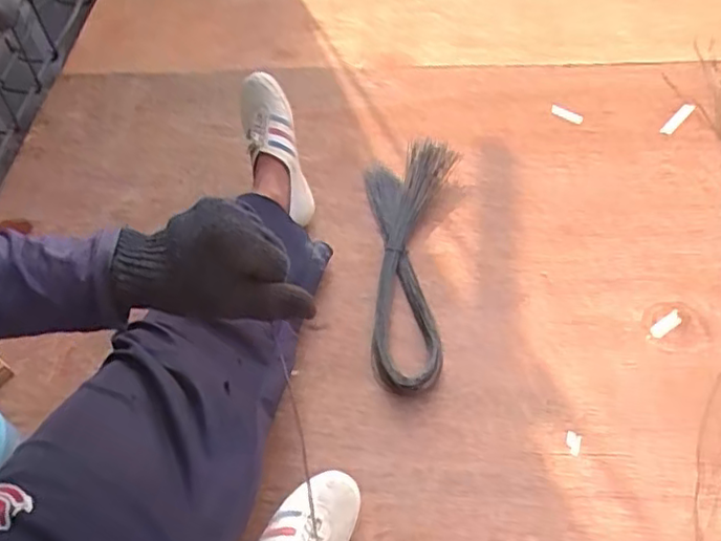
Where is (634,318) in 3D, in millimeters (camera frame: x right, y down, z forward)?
(396, 69, 963)

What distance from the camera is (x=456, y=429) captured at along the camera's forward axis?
34.53 inches

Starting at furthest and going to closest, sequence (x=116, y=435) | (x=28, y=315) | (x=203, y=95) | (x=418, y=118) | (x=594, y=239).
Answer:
(x=203, y=95)
(x=418, y=118)
(x=594, y=239)
(x=116, y=435)
(x=28, y=315)

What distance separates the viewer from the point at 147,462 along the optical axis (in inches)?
23.52

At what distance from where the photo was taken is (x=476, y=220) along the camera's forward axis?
3.611 feet

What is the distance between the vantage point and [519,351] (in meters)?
0.94

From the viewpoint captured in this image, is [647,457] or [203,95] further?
[203,95]

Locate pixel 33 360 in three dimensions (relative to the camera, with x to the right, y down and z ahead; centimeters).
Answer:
(-50.1, 13.7, 101.9)

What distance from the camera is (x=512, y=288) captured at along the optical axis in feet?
3.29

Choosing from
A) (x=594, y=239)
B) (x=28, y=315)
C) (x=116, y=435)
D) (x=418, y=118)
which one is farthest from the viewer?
(x=418, y=118)

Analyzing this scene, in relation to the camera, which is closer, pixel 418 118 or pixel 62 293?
pixel 62 293

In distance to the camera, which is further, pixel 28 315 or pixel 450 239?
pixel 450 239

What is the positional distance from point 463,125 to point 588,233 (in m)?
0.34

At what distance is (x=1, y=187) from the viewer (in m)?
1.38

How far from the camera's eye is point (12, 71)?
59.02 inches

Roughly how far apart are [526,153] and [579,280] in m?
0.30

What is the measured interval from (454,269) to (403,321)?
0.14m

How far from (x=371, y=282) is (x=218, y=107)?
627 millimetres

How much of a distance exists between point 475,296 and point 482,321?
45 millimetres

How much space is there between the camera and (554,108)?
1.32 m

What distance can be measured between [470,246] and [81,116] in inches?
35.05

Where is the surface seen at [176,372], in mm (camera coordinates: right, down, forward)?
(-189, 105, 685)

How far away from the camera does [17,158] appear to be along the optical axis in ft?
4.49
